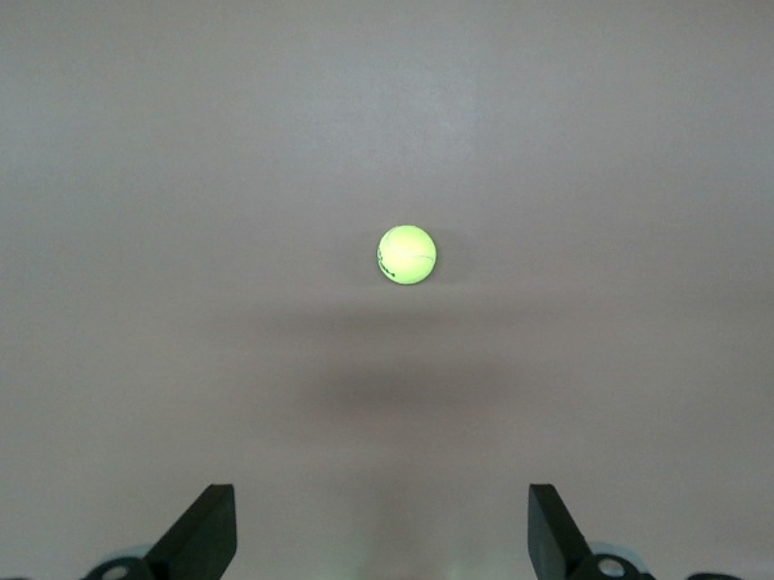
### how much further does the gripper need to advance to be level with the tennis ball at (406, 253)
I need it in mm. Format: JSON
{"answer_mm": 378}

